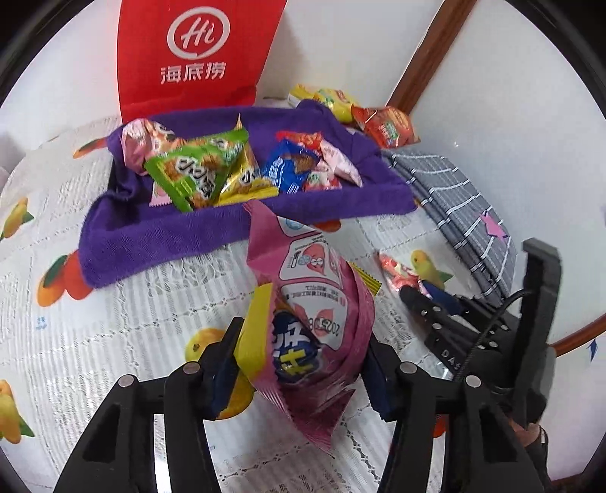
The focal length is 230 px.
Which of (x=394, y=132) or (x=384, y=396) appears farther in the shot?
(x=394, y=132)

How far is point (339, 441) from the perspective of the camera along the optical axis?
129 millimetres

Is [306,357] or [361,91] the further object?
[361,91]

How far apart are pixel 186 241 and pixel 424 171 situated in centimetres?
39.3

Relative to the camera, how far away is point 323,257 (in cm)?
10.3

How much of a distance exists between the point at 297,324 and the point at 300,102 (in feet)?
1.309

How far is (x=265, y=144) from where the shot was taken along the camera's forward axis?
28.5 cm

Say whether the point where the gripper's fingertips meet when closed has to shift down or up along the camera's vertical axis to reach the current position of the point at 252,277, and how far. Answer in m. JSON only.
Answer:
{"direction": "up", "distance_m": 0.024}

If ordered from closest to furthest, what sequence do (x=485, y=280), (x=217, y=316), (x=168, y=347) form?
1. (x=168, y=347)
2. (x=217, y=316)
3. (x=485, y=280)

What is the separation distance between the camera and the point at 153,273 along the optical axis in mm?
160

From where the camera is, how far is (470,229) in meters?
0.290

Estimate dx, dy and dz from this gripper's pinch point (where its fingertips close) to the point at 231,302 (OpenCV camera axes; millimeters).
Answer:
(-51, -6, 38)

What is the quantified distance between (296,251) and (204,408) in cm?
7.5

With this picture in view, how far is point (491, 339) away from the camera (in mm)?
127

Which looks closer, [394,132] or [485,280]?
[485,280]

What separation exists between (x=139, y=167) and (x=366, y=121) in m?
0.405

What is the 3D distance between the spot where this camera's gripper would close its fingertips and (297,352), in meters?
0.048

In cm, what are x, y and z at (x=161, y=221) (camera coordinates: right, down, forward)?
(-9.9, -3.0, 14.4)

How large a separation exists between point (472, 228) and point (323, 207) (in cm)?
26.6

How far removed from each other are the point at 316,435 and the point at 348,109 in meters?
0.523

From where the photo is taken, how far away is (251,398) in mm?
133

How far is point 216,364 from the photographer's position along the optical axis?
0.078 metres

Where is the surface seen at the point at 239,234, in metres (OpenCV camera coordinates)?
(-0.049, -0.024, 0.189)

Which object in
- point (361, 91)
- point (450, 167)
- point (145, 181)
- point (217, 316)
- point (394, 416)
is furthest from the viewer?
point (361, 91)

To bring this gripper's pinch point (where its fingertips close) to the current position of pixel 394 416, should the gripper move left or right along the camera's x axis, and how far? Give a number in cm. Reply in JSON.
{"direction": "right", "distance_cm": 3.3}

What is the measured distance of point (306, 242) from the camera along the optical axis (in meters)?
0.107

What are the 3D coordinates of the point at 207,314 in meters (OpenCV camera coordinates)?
(-0.067, 0.037, 0.158)
